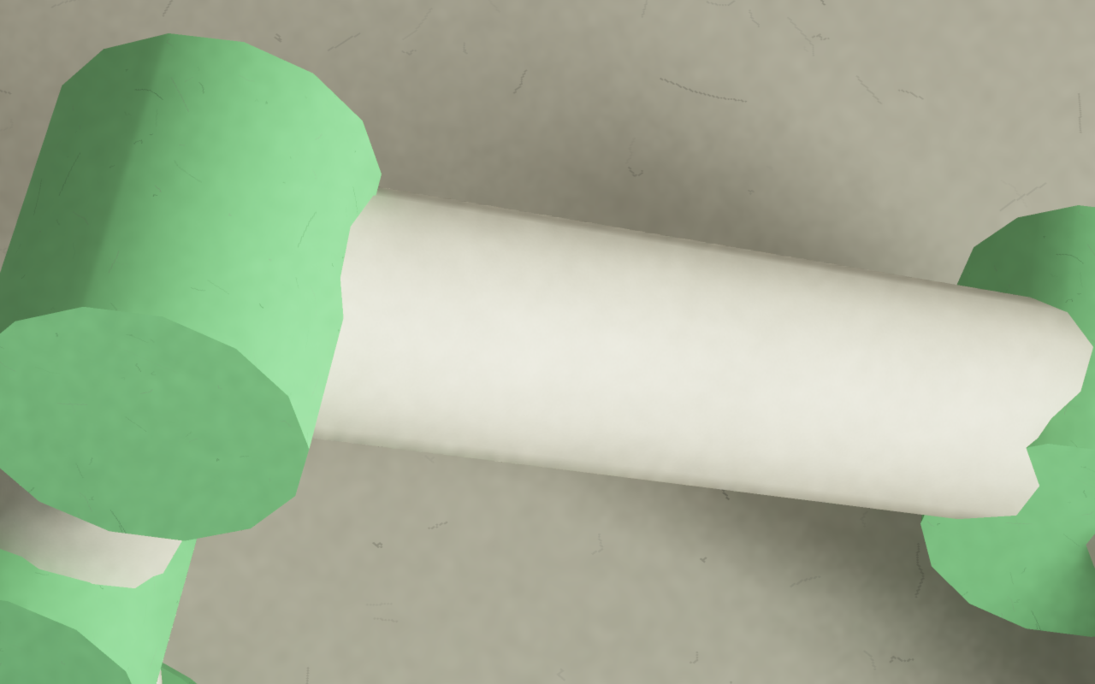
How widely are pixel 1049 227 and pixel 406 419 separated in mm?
285

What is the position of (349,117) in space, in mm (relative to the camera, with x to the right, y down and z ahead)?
(-54, -61, 1275)

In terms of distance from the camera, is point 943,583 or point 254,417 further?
point 943,583

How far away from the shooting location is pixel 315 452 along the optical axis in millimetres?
1592

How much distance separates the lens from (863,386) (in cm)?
138.0

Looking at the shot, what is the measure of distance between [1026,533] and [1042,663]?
0.091 meters

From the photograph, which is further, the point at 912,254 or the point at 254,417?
the point at 912,254

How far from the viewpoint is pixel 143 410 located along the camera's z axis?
4.030 ft

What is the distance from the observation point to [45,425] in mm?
1240

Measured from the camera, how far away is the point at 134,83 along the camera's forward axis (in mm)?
1258

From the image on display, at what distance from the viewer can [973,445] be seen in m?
1.414

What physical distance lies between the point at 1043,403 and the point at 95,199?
1.112ft

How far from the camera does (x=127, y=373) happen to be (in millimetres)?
1218

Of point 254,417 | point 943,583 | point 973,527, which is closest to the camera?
point 254,417

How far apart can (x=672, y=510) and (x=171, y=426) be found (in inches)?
14.72

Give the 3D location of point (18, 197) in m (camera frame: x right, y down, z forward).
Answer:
(-0.188, -0.051, 1.669)

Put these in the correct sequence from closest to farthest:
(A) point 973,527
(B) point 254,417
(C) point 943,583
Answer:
(B) point 254,417
(A) point 973,527
(C) point 943,583

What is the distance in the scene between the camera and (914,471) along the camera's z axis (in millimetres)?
1406

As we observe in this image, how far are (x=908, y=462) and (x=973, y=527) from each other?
6.6 centimetres

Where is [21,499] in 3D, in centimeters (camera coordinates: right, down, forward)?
(-14.5, 4.4, 129.5)

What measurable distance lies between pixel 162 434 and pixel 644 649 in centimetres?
33.9

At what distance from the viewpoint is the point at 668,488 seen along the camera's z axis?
158.2 centimetres

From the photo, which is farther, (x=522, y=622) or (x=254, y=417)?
(x=522, y=622)
